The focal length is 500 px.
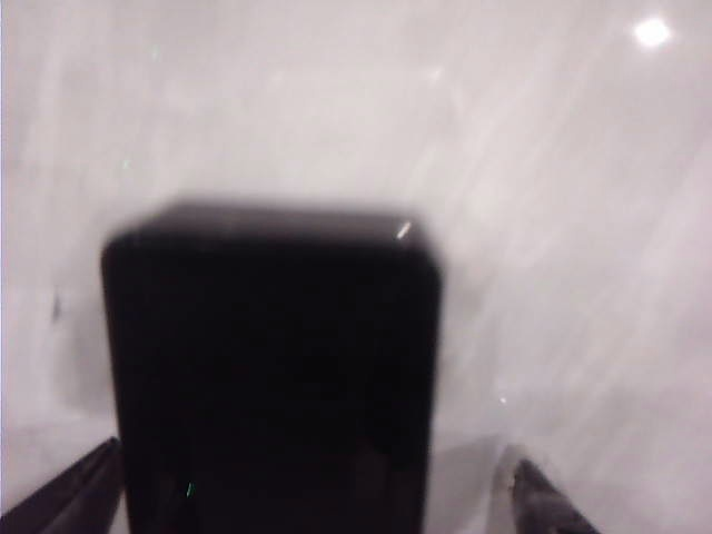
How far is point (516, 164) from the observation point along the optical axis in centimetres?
9.4

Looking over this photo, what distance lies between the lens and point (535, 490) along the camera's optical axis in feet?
0.287

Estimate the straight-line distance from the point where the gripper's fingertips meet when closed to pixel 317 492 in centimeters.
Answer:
1.2

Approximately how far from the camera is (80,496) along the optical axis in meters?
0.077

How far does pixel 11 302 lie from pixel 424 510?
101 millimetres

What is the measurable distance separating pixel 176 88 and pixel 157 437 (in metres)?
0.067

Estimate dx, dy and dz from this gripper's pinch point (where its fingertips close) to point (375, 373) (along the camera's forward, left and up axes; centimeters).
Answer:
(0.2, -1.1, 1.6)

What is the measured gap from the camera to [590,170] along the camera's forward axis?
0.093 meters

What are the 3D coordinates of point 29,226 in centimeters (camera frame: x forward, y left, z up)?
(10.6, 6.9, 0.8)

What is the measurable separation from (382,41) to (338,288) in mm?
45

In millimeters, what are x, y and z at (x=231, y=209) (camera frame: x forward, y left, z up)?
(100, 26, 11)

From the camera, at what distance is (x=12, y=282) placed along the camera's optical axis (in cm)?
10.9

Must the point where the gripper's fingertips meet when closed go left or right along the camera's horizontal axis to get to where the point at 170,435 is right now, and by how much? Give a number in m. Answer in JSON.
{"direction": "left", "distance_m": 0.029}

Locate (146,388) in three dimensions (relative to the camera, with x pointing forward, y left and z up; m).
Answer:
(0.098, 0.042, -0.024)

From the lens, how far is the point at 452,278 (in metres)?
0.101

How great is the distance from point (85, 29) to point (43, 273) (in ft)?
0.165

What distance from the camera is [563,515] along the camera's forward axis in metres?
0.080

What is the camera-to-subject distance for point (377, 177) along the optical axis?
9.7 centimetres

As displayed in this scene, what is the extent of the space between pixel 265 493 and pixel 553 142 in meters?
0.088

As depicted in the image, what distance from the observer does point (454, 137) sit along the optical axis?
94 millimetres

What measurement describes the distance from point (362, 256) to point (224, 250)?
0.025 metres
